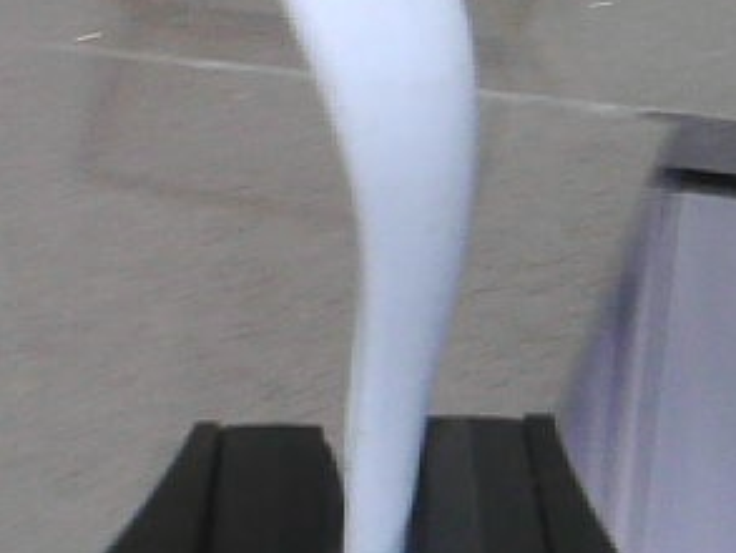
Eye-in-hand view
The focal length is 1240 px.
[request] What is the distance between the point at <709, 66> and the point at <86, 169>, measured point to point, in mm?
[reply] about 412 millimetres
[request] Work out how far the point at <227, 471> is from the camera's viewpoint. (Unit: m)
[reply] about 0.110 metres
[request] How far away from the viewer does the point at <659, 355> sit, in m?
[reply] about 0.769 metres
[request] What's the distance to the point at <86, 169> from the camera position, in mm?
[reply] about 772 millimetres
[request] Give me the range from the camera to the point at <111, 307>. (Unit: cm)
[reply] about 64.3 centimetres
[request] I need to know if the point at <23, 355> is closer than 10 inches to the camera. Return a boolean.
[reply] false
